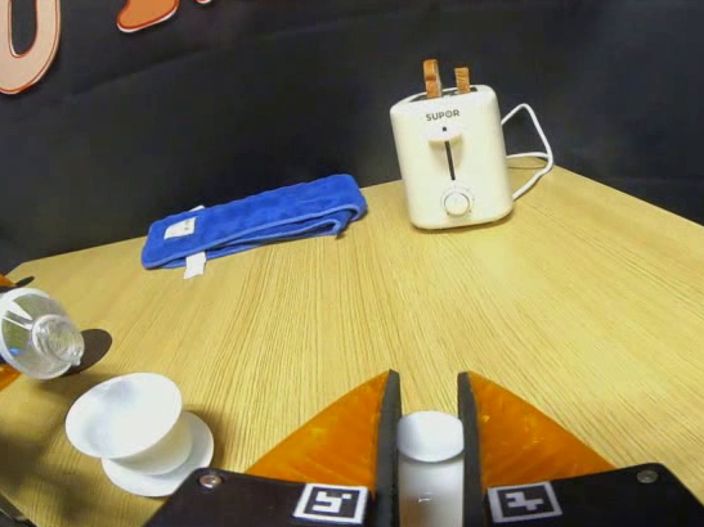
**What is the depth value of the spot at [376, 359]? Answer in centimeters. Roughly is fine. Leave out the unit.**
29

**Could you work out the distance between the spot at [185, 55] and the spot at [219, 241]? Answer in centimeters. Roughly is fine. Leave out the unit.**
36

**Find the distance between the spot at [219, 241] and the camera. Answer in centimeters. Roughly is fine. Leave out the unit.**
61

